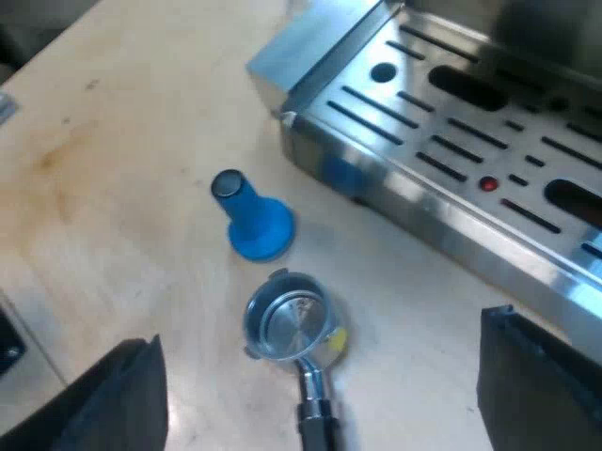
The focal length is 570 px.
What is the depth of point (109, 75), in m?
0.57
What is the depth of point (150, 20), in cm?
59.7
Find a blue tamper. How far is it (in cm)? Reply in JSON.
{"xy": [252, 221], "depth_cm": 39.2}
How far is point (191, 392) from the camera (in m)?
0.39
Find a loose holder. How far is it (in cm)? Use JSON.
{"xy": [286, 319], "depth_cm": 37.4}
